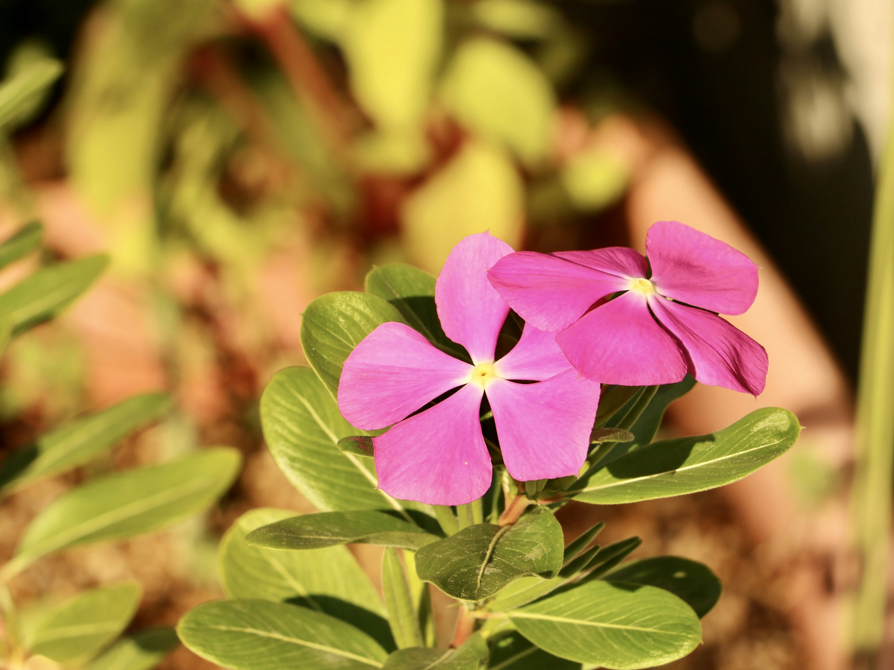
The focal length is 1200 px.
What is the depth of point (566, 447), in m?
0.173
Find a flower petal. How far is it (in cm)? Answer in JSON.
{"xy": [560, 283], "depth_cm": 17.8}
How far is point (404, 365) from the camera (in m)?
0.186
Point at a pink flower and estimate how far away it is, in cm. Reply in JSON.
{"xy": [645, 309], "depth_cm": 17.9}
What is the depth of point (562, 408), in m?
0.176
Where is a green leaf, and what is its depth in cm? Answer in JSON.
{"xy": [691, 461], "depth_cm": 19.6}
